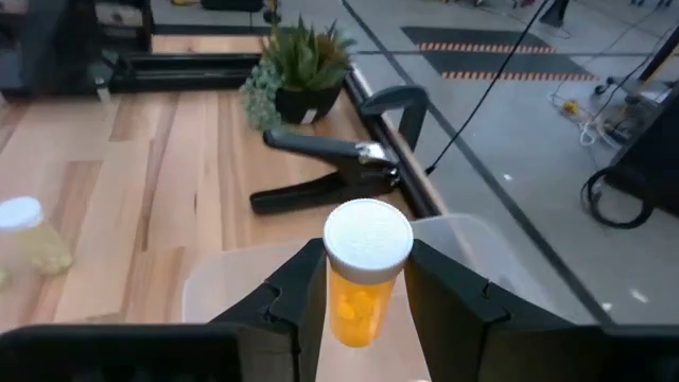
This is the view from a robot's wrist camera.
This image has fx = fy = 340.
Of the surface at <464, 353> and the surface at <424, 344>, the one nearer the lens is the surface at <464, 353>.
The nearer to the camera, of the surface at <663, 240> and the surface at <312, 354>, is the surface at <312, 354>.
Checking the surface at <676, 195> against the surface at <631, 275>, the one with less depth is the surface at <631, 275>.
